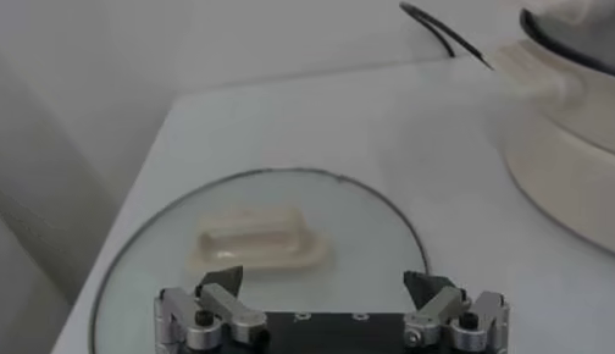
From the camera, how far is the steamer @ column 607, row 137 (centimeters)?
about 28.4 cm
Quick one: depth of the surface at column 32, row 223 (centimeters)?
about 80.8 cm
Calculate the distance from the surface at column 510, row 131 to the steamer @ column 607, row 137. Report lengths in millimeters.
about 130 mm
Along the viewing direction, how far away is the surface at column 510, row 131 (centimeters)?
about 41.3 cm
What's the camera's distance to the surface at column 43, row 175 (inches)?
about 28.9 in
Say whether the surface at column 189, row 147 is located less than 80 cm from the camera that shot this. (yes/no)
yes
